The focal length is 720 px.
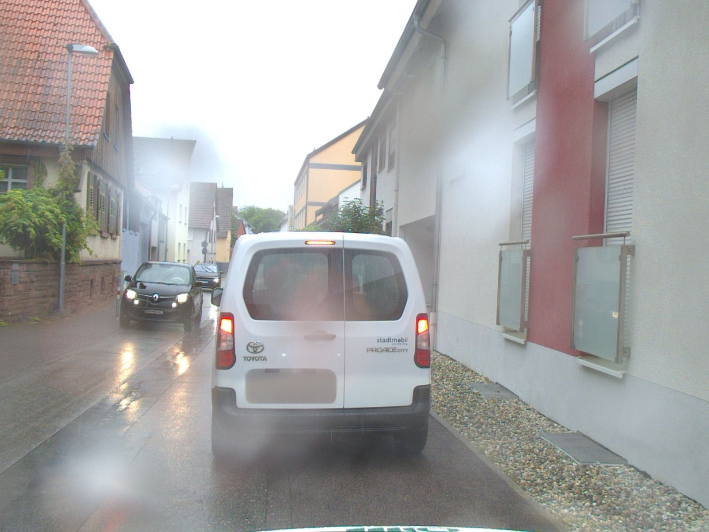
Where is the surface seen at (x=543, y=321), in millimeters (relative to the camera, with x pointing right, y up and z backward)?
(2165, -603, -8177)

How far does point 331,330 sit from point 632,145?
3.25 m

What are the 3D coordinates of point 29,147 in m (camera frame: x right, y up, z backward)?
(-8.33, 2.89, -18.48)

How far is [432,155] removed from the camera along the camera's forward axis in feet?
50.1

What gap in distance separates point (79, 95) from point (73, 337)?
840cm

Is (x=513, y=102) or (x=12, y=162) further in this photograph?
(x=12, y=162)

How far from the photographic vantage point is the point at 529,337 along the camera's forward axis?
8.63 metres

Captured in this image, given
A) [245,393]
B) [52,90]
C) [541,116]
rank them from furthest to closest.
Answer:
[52,90], [541,116], [245,393]

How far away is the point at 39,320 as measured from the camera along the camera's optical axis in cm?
1641

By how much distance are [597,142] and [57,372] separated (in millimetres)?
7534

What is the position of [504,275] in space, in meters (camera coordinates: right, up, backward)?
(1.99, -0.13, -9.44)

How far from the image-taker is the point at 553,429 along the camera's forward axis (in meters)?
7.22

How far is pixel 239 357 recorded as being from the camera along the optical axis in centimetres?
537

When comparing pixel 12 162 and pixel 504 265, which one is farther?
pixel 12 162

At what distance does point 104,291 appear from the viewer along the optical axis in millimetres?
23606

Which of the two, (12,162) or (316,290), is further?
(12,162)

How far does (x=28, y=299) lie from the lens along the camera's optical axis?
53.2ft

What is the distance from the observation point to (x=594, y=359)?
22.0ft

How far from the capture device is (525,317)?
8428mm

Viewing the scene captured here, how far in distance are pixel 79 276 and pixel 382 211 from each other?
8.47 meters

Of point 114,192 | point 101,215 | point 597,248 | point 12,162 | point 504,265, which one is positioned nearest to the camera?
point 597,248

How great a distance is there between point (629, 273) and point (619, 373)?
2.87 feet

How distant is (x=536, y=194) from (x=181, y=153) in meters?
51.6
